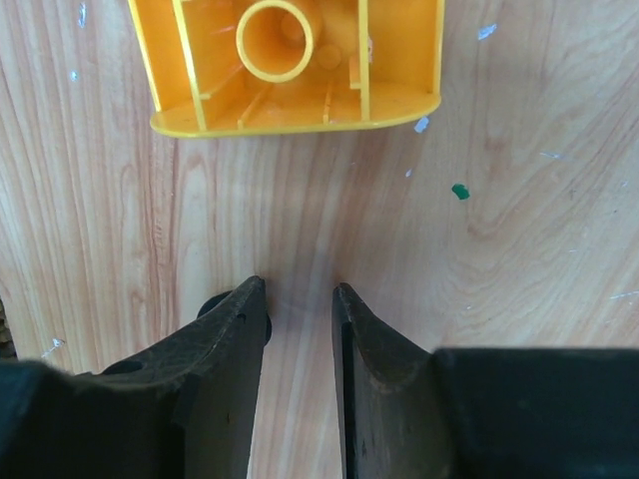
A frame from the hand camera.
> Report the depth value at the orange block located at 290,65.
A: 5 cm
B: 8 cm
B
